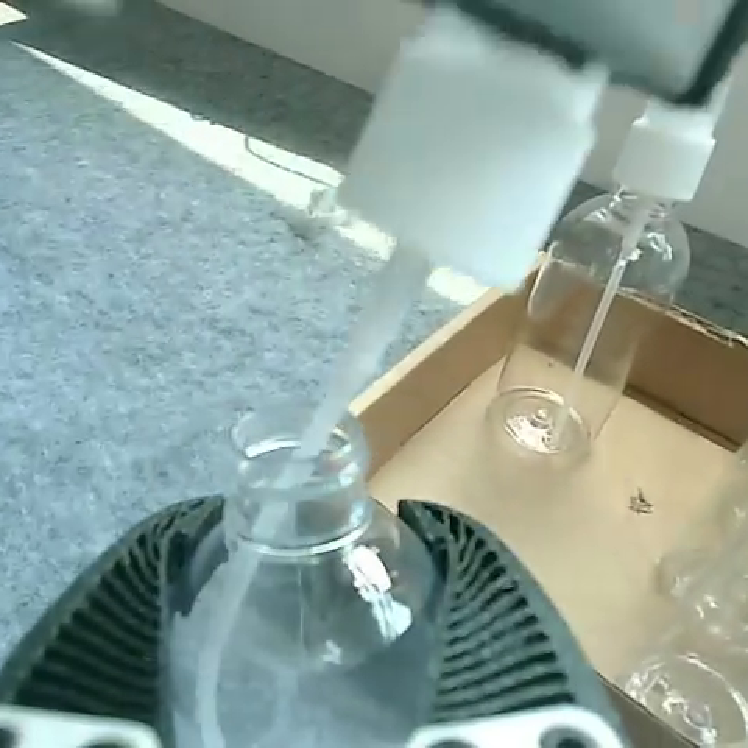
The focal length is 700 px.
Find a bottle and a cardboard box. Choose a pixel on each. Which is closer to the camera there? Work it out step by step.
Bottle: pixel (303, 645), depth ~ 9.8 cm
Cardboard box: pixel (702, 388), depth ~ 27.5 cm
Compare the depths: 9.8 < 27.5
Closer: bottle
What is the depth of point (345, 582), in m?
0.098
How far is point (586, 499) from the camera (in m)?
0.248
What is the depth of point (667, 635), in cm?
21.3
